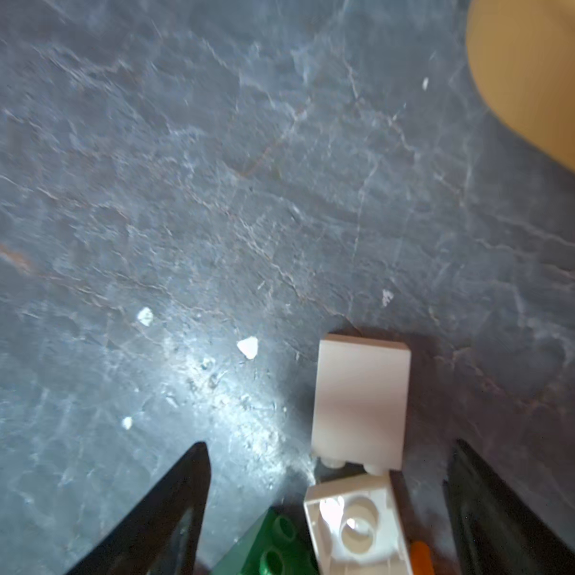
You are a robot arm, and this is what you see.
Q1. From the wrist camera, does the green lego seen at (270, 552) show up left or right of the gripper?
A1. It's left for the green lego seen at (270, 552).

Q2. Let me know the depth of the green lego seen at (270, 552). Measure in mm.
A2. Looks like 110 millimeters.

Q3. Based on the wrist camera, what up or down move of the end effector aligns it with the green lego seen at (270, 552)? Measure in mm.
A3. 38 millimeters down relative to the gripper axis.

